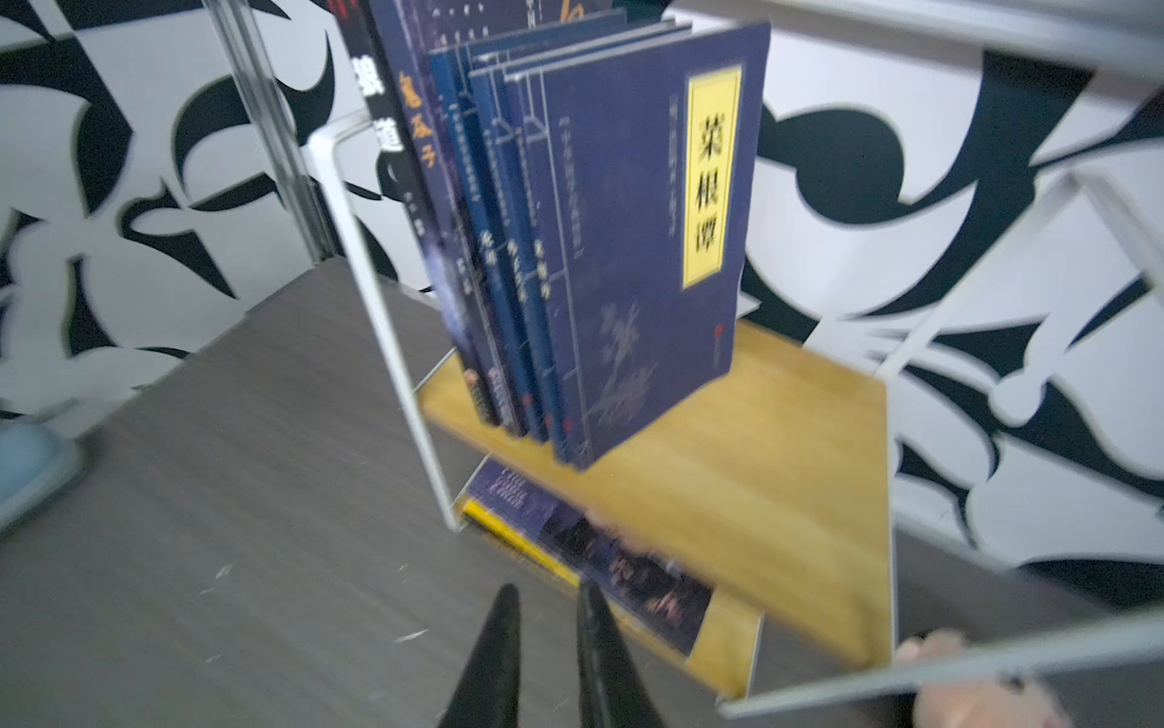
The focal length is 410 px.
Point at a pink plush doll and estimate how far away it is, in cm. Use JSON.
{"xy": [992, 704], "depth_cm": 29.9}
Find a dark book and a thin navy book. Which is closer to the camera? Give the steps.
Dark book: at (527, 517), depth ≈ 34.3 cm
Thin navy book: at (487, 82), depth ≈ 13.6 cm
Comparison: 13.6 < 34.3
Answer: thin navy book
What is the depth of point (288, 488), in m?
0.43
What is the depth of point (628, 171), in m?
0.17
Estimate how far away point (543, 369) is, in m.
0.20
